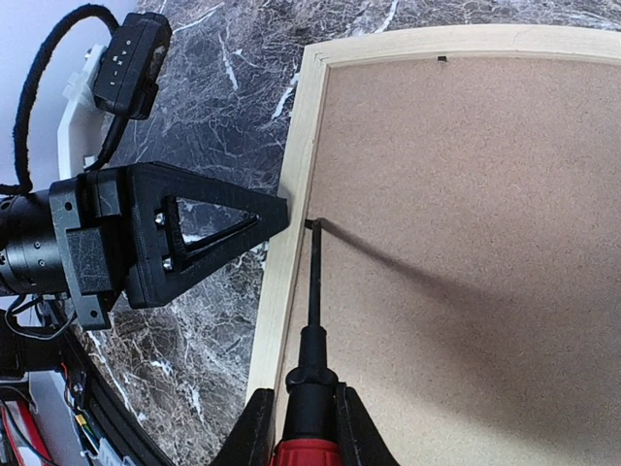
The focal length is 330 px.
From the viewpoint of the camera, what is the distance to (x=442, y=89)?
144 mm

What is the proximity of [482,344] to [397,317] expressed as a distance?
0.133 feet

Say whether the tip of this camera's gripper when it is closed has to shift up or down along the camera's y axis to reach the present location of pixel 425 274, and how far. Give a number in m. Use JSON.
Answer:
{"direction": "up", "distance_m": 0.034}

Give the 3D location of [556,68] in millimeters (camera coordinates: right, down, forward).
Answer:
(122, -79, 113)

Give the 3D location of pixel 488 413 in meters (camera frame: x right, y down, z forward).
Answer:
(0.080, 0.077, 0.113)

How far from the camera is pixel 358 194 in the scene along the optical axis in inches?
6.35

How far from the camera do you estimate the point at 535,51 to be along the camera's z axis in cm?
11.7

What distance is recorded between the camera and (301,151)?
191 mm

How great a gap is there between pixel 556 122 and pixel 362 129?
0.322 feet

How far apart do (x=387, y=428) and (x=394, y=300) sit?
0.205 feet

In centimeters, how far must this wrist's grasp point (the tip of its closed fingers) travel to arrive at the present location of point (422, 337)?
6.7

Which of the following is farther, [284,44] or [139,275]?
[284,44]

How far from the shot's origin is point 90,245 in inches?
4.33

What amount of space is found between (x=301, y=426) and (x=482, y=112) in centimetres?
14.7

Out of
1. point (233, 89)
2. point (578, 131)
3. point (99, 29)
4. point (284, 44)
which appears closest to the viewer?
point (578, 131)

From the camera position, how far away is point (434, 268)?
0.448 ft

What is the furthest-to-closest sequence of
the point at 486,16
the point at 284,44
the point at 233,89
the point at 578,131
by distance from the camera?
1. the point at 233,89
2. the point at 284,44
3. the point at 486,16
4. the point at 578,131

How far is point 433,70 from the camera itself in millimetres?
148

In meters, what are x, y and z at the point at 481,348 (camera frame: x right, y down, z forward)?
(0.076, 0.048, 0.120)

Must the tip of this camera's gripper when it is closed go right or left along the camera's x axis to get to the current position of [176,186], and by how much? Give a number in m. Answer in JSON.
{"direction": "left", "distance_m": 0.056}

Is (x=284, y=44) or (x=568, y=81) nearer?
(x=568, y=81)

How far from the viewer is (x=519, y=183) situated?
0.121 m

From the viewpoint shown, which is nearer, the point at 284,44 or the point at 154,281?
the point at 154,281

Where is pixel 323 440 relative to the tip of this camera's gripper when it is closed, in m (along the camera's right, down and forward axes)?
(0.005, -0.004, -0.026)

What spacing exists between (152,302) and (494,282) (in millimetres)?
149

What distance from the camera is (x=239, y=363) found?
20.7 cm

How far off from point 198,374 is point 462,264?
19.7 cm
